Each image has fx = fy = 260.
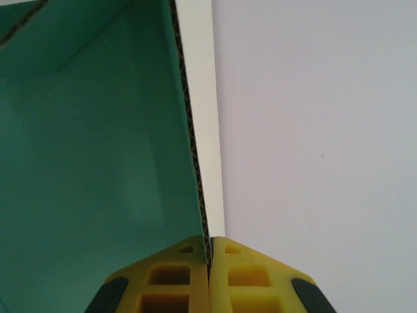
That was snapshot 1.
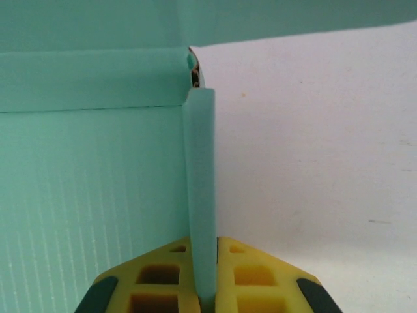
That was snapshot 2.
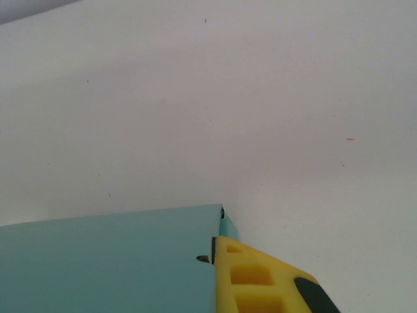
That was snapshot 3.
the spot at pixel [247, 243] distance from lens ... 7 inches
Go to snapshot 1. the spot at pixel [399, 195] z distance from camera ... 15 inches
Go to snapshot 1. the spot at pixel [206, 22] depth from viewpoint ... 15 inches
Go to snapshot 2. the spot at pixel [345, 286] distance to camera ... 4 inches
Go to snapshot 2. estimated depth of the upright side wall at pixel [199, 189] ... 2 inches
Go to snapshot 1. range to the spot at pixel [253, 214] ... 20 inches
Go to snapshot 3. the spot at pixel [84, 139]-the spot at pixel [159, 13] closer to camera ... the spot at pixel [84, 139]
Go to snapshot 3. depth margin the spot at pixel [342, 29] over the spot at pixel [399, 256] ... 2 inches
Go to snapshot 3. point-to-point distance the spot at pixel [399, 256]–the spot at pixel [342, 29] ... 7 inches
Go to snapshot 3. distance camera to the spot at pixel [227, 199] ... 8 inches
